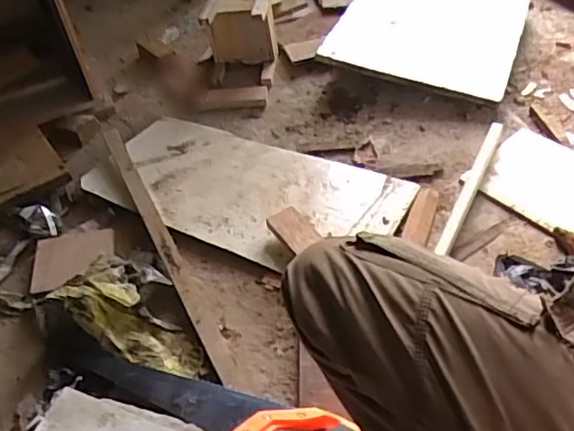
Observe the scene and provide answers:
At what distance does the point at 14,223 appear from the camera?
1.031 metres

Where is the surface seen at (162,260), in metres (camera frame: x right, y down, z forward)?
(-0.196, 0.071, 0.957)

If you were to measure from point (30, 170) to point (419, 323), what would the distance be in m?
0.868

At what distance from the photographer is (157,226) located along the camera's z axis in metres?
1.001

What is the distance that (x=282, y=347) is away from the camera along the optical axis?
84.9 cm

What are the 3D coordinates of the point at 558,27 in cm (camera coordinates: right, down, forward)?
(64.1, -44.4, 143.6)

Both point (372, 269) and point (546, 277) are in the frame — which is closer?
point (372, 269)

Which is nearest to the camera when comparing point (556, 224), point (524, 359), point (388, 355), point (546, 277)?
point (524, 359)

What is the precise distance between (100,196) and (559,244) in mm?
764

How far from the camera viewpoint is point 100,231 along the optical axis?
1.004m

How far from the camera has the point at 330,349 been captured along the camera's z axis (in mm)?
549

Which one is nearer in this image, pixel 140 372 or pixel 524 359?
pixel 524 359

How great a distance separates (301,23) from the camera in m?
1.464

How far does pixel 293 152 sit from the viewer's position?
1131 millimetres

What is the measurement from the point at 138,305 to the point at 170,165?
1.114 ft

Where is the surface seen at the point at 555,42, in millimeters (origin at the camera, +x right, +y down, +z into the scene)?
(615, -397, 1393)

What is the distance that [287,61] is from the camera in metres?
1.348

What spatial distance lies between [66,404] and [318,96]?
841 mm

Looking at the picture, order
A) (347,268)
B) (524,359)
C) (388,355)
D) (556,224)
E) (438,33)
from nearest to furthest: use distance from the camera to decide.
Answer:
(524,359), (388,355), (347,268), (556,224), (438,33)

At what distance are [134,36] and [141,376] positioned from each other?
1.132 metres

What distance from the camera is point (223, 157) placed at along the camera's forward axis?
113.6cm

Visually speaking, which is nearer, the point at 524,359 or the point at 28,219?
the point at 524,359

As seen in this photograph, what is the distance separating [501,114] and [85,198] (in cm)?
79.1
